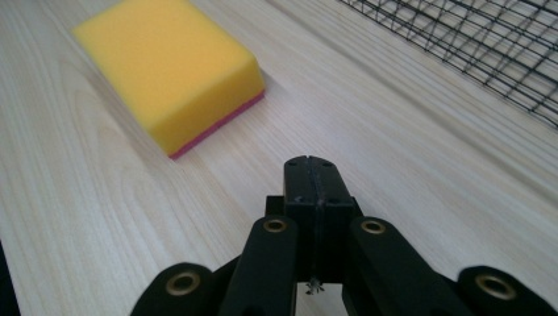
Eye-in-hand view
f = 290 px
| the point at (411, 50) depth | 0.18 meters |
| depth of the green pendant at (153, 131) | green pendant not found |
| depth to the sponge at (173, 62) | 0.16 meters |
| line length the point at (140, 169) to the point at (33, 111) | 0.10 meters |
